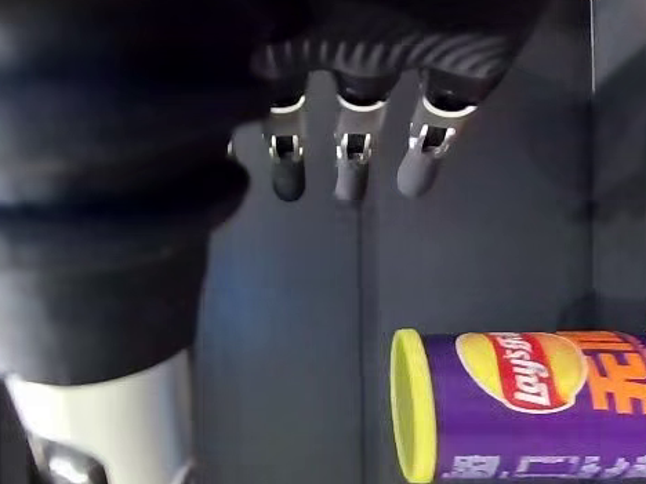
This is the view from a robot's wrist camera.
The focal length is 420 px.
How far away from the viewer does the spot at pixel (374,319) sit, in inches? Don't use digits.
Fifteen inches.
Which is the closer of the two, the spot at pixel (359,128) or the spot at pixel (594,179)?
The spot at pixel (359,128).
Tell me the distance from the viewpoint to the spot at pixel (349,15). Measure in inches. Don't use digits.
Three inches.
